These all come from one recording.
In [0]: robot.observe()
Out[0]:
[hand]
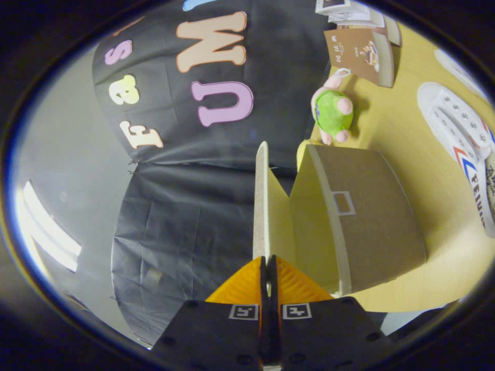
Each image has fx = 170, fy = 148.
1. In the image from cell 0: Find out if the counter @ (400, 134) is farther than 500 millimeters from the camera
no
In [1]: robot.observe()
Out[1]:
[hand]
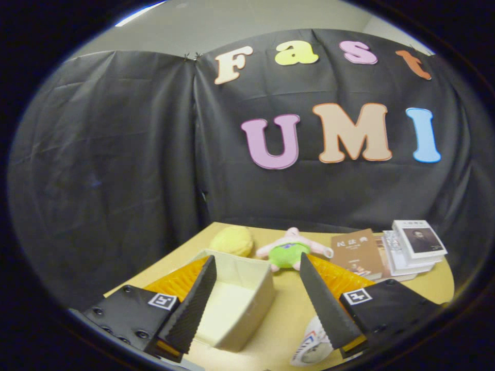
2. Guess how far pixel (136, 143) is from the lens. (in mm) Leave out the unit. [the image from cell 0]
997
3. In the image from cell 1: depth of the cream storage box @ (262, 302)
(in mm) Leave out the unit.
273
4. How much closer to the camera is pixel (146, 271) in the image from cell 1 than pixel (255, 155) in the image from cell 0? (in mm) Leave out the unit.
545
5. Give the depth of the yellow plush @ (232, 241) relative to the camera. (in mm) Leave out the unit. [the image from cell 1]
576
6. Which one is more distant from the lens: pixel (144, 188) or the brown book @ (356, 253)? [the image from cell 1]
pixel (144, 188)
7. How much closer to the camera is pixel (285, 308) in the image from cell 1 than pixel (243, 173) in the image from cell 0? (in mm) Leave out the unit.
732
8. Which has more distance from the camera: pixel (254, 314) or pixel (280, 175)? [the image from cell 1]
pixel (280, 175)
